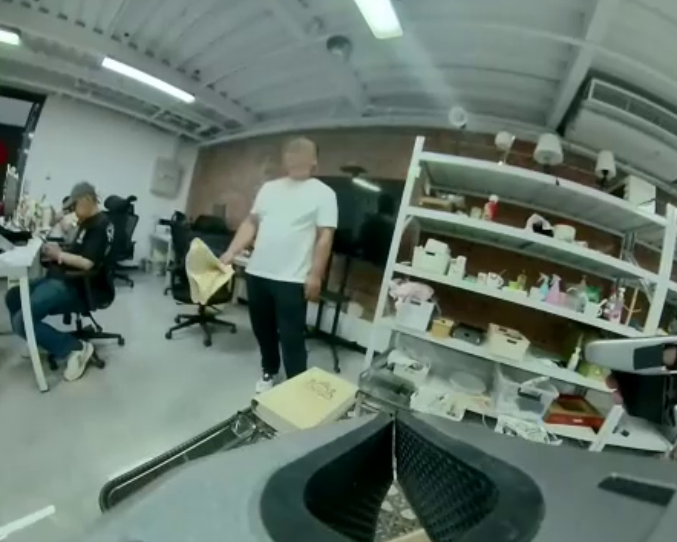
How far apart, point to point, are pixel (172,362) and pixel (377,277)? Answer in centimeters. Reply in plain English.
The vector from pixel (172,362) to pixel (377,277) has a length of 193.7 centimeters.
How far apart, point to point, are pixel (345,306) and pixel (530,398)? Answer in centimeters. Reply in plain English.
The vector from pixel (345,306) to pixel (530,398) has a length of 189.0 centimeters.
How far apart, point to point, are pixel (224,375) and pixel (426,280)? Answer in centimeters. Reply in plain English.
The vector from pixel (224,375) to pixel (426,280) has a length of 177.0 centimeters.
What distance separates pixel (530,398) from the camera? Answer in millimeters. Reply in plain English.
Pixel (530,398) is at a depth of 1012 millimeters.
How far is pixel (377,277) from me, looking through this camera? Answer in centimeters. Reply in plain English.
Along the camera's viewing axis, pixel (377,277) is 233.4 centimeters out.
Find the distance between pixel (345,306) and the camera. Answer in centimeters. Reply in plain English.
The camera is separated from pixel (345,306) by 247.1 centimeters.
